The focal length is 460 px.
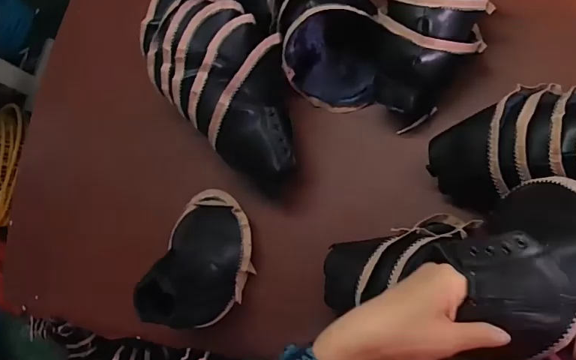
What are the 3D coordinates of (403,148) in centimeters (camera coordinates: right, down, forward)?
(18.1, -5.0, 71.9)

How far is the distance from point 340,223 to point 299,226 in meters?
0.07

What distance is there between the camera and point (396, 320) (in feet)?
1.05

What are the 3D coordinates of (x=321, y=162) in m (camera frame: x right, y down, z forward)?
(0.053, -0.029, 0.753)

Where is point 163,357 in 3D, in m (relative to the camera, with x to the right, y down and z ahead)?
(-0.426, 0.531, 1.362)

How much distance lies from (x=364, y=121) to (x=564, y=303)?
1.552ft

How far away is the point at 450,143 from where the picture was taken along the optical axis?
2.002 feet

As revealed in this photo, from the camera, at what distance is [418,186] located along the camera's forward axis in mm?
694

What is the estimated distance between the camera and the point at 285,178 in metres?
0.76

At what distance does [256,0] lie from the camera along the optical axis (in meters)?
0.81

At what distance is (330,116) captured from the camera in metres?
0.78

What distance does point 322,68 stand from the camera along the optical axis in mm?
786

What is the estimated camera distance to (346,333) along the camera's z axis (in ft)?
1.08

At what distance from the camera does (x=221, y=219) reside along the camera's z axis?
2.556 ft
